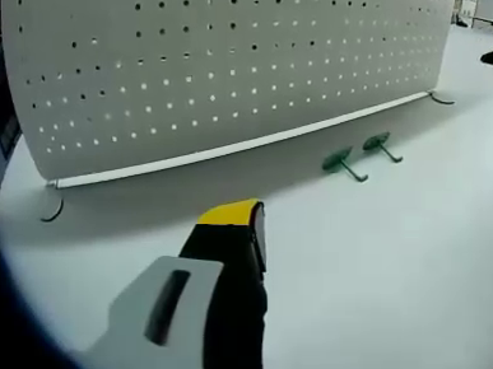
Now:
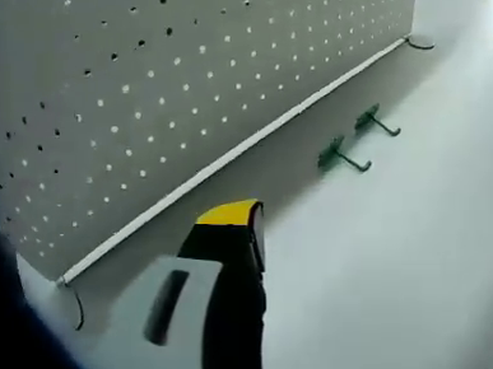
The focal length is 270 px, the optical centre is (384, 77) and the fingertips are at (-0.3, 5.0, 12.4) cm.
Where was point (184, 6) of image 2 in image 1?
[224, 12]
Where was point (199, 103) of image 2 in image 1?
[217, 93]
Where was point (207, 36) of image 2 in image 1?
[238, 41]
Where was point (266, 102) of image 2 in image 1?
[276, 113]
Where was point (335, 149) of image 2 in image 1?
[340, 159]
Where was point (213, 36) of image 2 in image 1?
[244, 42]
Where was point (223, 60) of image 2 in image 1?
[247, 65]
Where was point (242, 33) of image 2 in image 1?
[271, 48]
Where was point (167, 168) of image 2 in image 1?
[176, 136]
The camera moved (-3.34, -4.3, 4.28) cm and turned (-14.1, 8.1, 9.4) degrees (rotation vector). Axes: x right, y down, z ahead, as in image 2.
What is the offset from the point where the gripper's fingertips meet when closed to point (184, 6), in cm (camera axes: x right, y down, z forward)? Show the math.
Same point in image 1: (224, 12)
Lens distortion: too large to triangulate
Depth: about 16.1 cm
Right of the camera: about -15.5 cm
Down from the camera: about -5.4 cm
Offset = (right, down, depth) - fingertips = (-15.5, -5.4, 16.1) - (-0.3, 5.0, 12.4) = (-15.2, -10.4, 3.7) cm
If I closed now, would that point be between the fingertips? no
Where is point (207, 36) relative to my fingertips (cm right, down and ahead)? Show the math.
Same point in image 1: (238, 41)
Lens distortion: too large to triangulate
Depth: about 18.9 cm
Right of the camera: about -14.9 cm
Down from the camera: about -3.4 cm
Offset = (right, down, depth) - fingertips = (-14.9, -3.4, 18.9) - (-0.3, 5.0, 12.4) = (-14.6, -8.4, 6.5) cm
If I closed now, would that point be between the fingertips? no
